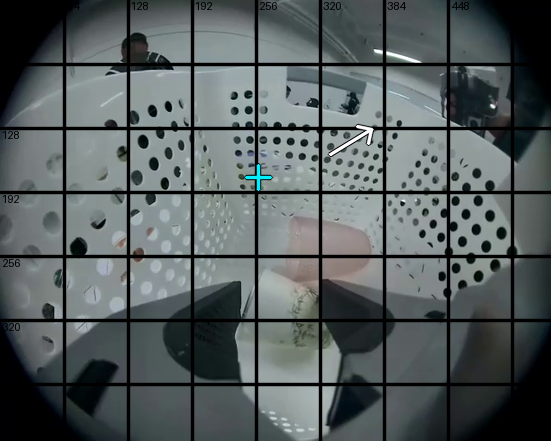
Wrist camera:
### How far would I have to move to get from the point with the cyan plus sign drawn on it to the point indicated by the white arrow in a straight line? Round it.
15 cm

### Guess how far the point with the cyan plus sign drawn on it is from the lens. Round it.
17 cm

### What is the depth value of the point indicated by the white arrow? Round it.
11 cm

